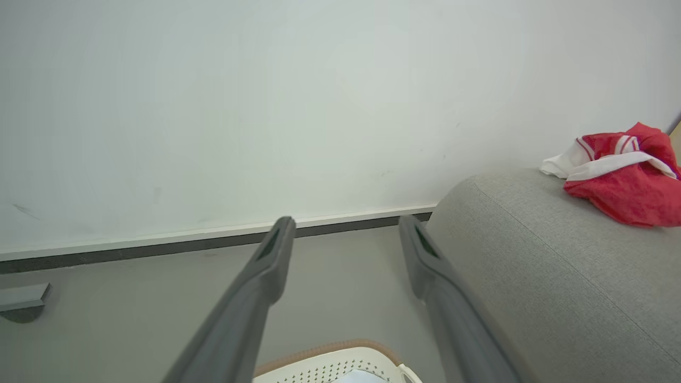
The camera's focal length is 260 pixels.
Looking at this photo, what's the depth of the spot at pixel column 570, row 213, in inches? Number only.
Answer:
17.0
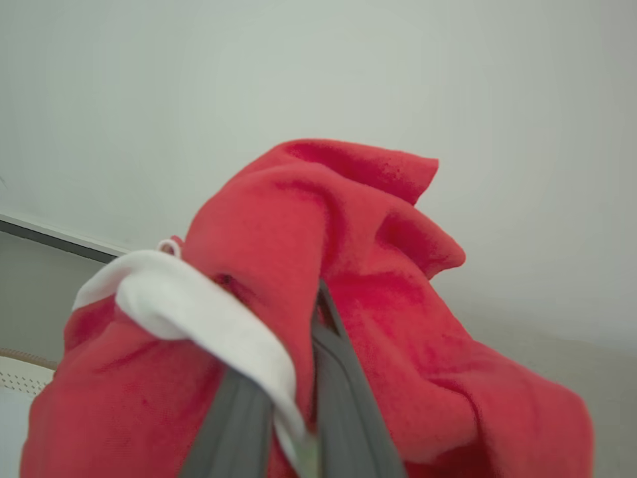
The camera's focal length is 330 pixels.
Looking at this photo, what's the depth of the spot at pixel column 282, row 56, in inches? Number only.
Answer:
22.6
